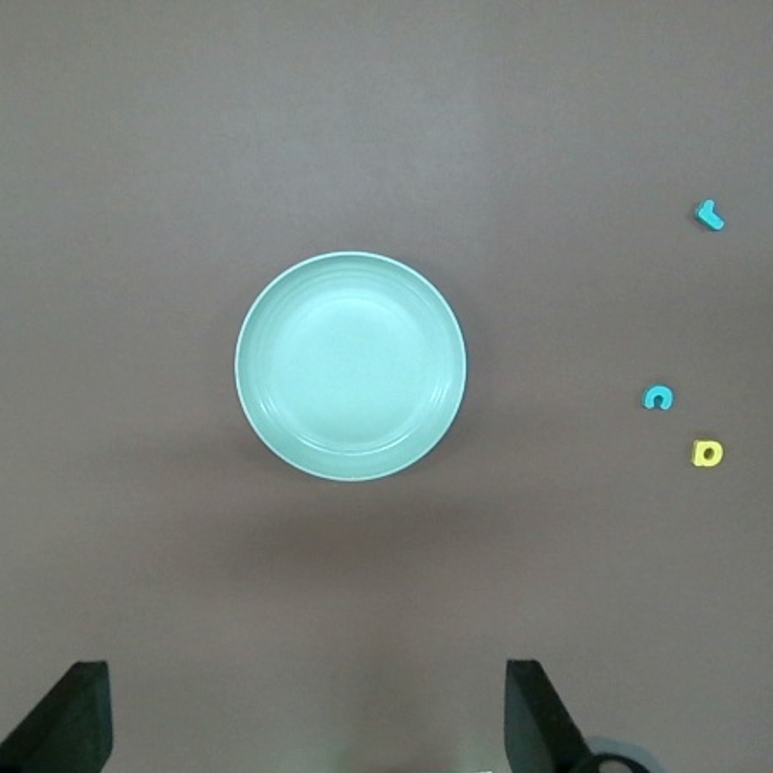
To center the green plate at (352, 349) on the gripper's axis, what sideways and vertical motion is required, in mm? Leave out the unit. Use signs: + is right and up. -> 10, 88
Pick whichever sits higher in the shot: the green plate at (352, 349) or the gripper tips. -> the green plate at (352, 349)
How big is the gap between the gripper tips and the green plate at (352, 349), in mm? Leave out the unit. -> 437
